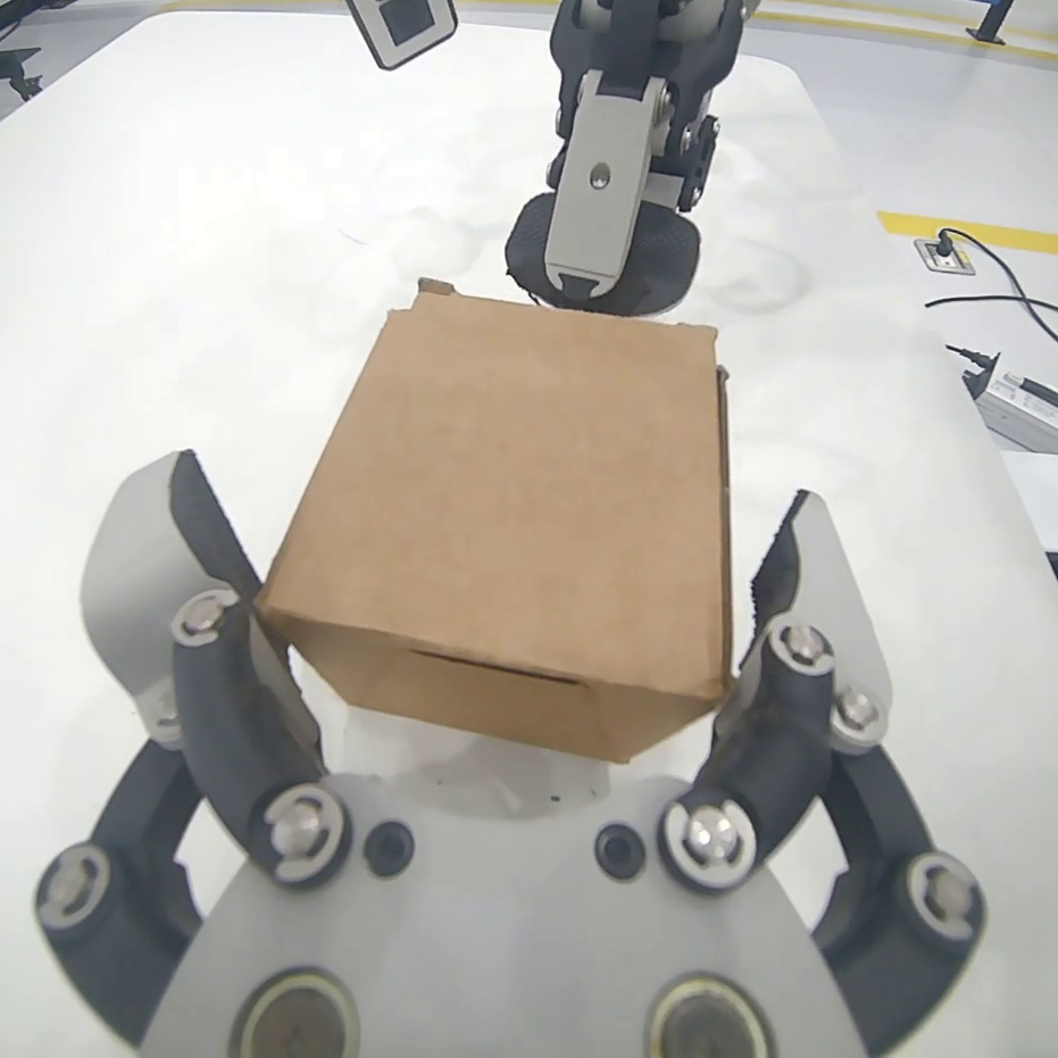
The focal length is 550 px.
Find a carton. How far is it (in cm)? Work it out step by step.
Location: (519, 496)
Edges: (307, 486), (728, 556)
Apparent size = √((728 - 307)² + (556 - 486)²) = 427 px
Actual size ≈ 8.0 cm
Depth = focal length · actual size / apparent size = 550 · 8.0 / 427 = 10.3 cm
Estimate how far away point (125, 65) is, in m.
0.411
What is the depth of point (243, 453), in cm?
20.6
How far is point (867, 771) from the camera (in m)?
0.074
